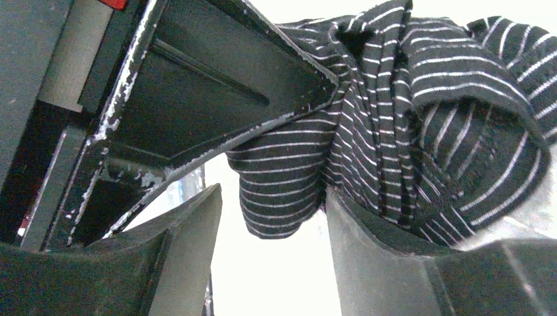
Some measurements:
Q: lateral offset of the striped garment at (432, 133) from the end effector's fingertips. Tell me briefly.
Just about 5.1 centimeters to the right.
